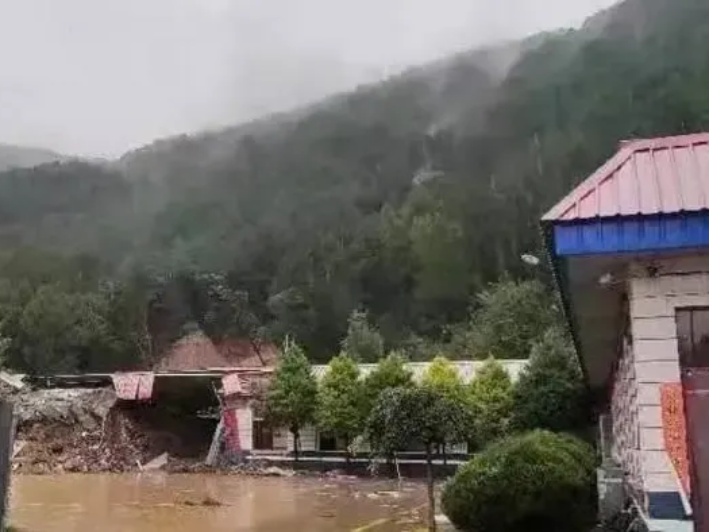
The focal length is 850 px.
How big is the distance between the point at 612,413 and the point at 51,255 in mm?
50656

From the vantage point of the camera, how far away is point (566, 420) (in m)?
19.1

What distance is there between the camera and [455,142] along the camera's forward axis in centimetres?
6888

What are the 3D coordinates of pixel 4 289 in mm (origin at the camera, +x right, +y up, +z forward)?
(-20622, -1393, 49945)

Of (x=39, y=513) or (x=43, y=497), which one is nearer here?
(x=39, y=513)

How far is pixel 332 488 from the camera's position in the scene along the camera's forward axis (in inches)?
746

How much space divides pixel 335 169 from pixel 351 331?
34.6 meters

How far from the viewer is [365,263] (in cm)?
4898

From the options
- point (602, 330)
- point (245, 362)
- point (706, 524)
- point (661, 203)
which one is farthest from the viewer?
point (245, 362)

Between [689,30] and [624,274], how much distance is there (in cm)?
6372

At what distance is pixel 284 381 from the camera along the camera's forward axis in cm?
2453

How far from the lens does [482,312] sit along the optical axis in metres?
39.6

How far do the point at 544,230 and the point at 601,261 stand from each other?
547mm

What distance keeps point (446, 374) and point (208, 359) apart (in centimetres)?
2755

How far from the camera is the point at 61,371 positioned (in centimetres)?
3955

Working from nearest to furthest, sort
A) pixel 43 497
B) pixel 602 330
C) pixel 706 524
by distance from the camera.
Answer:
pixel 706 524 → pixel 602 330 → pixel 43 497

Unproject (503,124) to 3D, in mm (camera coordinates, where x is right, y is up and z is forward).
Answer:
(11936, 11343, 68688)

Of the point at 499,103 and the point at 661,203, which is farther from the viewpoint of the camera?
the point at 499,103

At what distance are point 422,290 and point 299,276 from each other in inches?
299

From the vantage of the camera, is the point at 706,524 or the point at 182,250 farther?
the point at 182,250

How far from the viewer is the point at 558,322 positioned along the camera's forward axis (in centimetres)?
3199

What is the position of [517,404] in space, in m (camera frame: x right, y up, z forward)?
(3.86, -3.27, 20.20)

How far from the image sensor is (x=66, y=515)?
13.4m
